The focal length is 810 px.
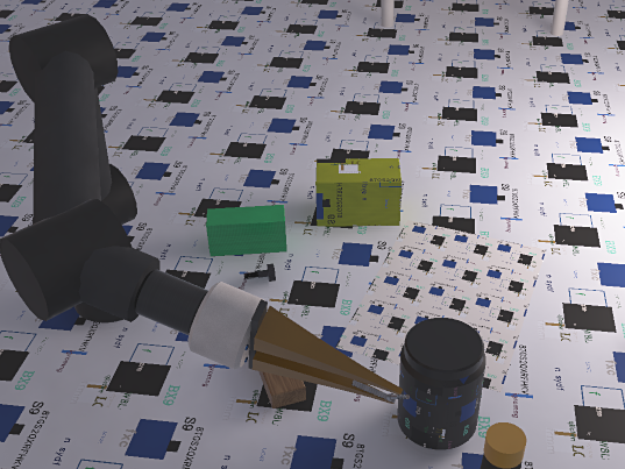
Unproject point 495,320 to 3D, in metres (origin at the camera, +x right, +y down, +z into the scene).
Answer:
(0.237, 0.112, 1.034)

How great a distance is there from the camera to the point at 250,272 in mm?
1107

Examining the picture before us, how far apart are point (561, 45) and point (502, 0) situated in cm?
28.7

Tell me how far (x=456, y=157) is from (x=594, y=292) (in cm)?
38.6

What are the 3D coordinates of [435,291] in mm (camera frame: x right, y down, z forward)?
(167, 77, 1085)

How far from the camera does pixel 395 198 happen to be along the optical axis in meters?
1.182

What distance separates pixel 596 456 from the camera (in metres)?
0.854

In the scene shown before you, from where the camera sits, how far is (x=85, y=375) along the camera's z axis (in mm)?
980

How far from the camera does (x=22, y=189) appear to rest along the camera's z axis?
1.323m

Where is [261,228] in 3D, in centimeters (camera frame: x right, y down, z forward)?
(-7.2, -0.8, 114.0)

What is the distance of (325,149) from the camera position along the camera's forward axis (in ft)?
4.597

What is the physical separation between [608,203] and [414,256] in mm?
340

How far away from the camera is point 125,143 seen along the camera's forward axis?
143.5 cm

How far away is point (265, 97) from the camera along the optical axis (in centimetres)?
156.8

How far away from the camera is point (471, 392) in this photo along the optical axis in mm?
822
